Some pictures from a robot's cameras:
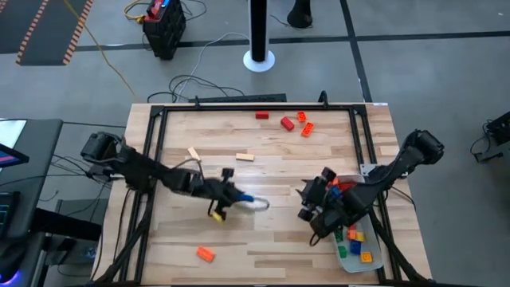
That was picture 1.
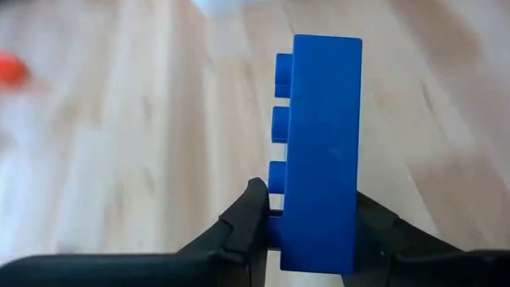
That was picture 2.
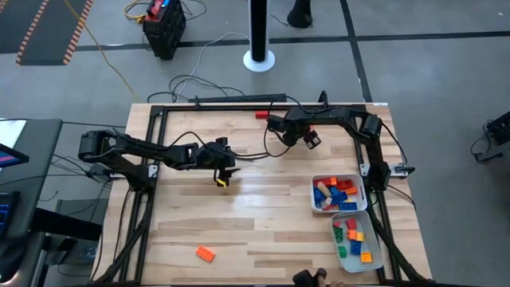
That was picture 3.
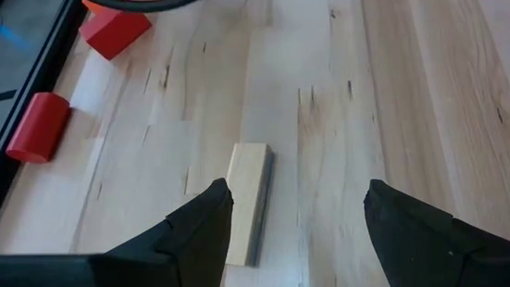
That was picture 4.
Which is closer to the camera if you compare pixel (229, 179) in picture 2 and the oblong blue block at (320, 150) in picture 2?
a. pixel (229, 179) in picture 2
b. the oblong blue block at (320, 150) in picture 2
b.
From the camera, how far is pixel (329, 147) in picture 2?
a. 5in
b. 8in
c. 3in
c.
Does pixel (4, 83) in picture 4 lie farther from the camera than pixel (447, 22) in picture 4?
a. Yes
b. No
a.
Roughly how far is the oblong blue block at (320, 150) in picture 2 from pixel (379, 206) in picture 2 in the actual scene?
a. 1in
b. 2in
a.
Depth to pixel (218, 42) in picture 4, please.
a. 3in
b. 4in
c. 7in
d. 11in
d.
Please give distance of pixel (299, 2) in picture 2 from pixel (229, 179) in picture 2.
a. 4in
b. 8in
b.
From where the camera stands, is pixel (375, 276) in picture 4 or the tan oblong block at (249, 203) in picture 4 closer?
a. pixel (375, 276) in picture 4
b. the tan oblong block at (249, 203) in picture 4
a.
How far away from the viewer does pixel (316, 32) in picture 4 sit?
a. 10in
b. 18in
a.
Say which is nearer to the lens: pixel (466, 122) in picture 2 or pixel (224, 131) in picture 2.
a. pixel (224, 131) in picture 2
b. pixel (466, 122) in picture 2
b.
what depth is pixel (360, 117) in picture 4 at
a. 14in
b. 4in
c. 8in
c.
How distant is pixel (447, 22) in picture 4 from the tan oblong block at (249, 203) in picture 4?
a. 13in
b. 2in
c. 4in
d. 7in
d.
